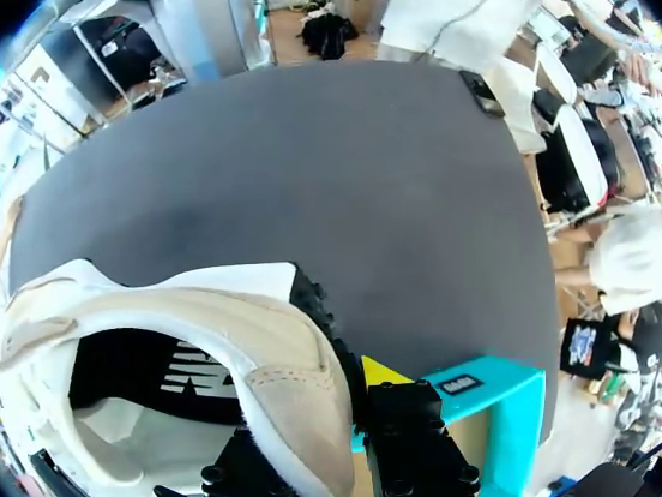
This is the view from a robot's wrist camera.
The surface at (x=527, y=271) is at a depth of 39 cm.
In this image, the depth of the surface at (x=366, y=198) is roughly 40 cm.
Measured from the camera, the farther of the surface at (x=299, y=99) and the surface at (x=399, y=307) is the surface at (x=299, y=99).
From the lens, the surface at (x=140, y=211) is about 37 cm away.
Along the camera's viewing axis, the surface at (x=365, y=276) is 37 cm out.
